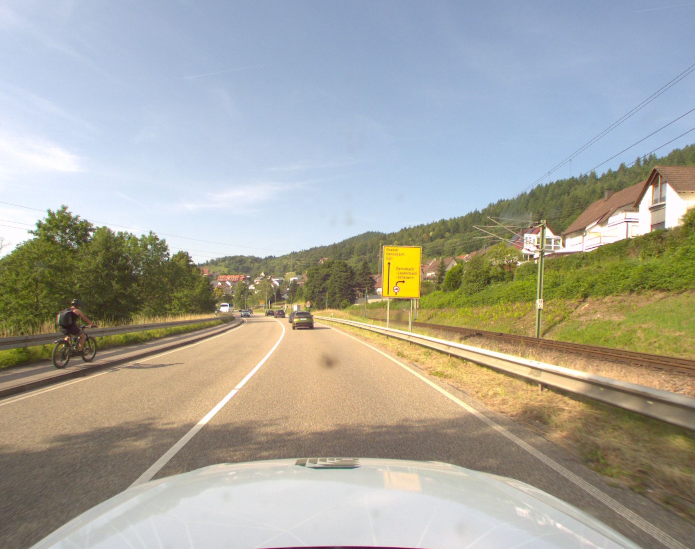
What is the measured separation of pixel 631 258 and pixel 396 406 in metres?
31.6

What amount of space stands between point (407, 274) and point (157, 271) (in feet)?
111

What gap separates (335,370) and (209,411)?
4561 mm

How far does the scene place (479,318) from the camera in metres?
43.6

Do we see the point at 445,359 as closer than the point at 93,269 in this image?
Yes

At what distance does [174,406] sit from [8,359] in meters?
6.44

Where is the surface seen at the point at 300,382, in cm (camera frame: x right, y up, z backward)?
(-103, -231, -820)

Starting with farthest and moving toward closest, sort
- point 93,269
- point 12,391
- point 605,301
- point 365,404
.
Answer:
point 93,269 → point 605,301 → point 12,391 → point 365,404

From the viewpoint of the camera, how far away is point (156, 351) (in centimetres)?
1445

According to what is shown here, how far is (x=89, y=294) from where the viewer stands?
114 ft

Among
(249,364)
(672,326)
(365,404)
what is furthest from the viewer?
(672,326)

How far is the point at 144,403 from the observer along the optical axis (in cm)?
625

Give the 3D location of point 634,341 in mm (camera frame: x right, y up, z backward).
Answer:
(12946, -3048, -18351)

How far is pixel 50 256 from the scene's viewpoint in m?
31.5

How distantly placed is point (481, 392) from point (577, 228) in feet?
186

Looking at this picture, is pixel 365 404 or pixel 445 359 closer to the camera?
pixel 365 404

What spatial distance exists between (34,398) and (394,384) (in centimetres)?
690

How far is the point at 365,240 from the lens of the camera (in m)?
21.0

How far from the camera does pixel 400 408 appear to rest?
5.98 meters

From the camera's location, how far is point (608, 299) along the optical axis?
26.3 meters

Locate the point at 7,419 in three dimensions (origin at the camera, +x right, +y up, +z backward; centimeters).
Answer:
(-505, -211, -525)

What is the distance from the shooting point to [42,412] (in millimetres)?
5753

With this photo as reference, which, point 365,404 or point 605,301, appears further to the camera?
point 605,301
